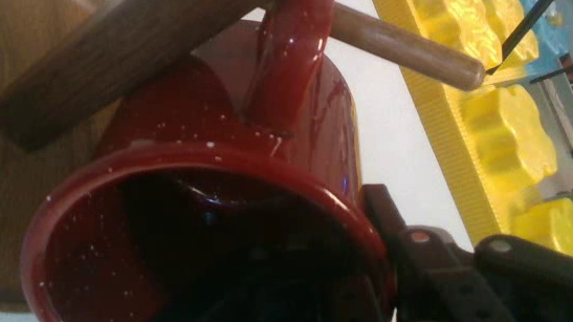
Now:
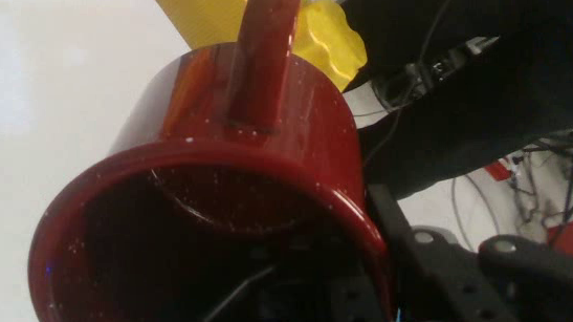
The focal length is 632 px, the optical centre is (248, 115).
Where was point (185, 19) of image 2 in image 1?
hidden
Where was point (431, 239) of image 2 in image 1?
on the gripper
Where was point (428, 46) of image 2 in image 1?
out of view
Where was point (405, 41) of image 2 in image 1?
out of view
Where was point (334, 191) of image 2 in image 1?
moved
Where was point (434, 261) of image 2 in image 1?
on the gripper
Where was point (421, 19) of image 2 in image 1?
out of view
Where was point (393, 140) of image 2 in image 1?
out of view
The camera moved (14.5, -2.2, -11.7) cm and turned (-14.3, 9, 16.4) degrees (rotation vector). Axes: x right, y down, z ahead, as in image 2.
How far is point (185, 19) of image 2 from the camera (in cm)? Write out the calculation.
Match in image 1: hidden, so can't triangulate
Depth ≈ 97.5 cm
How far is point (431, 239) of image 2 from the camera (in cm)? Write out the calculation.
Match in image 1: it moves with the camera, so can't triangulate
Depth ≈ 13.9 cm
